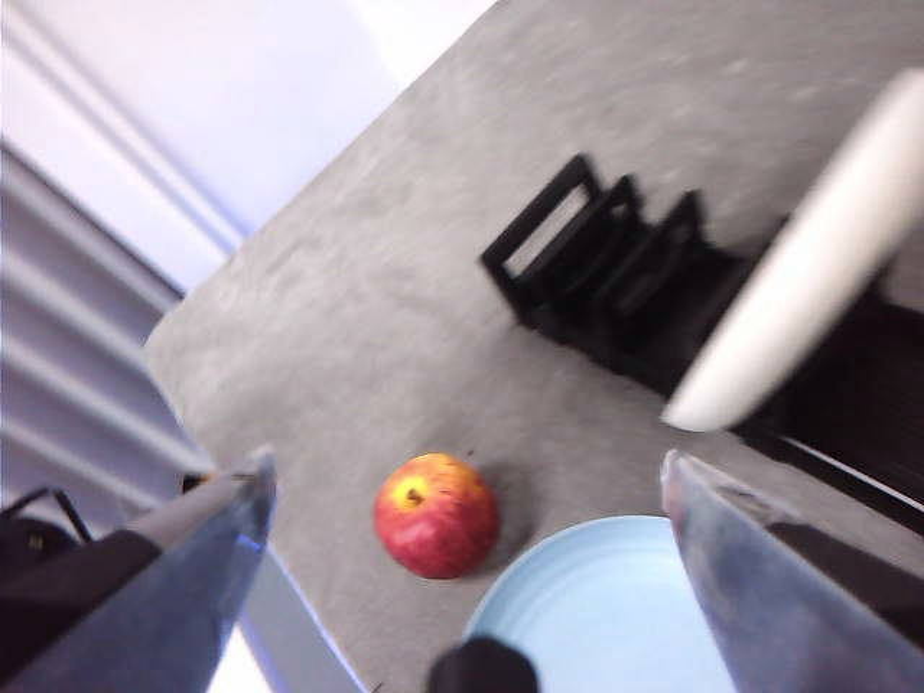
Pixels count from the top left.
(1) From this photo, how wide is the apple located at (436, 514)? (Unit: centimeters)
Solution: 7.7
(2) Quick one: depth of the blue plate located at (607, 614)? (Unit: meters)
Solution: 0.359
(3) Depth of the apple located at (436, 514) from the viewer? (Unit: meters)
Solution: 0.376
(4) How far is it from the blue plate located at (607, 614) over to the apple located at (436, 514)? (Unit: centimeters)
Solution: 10.8
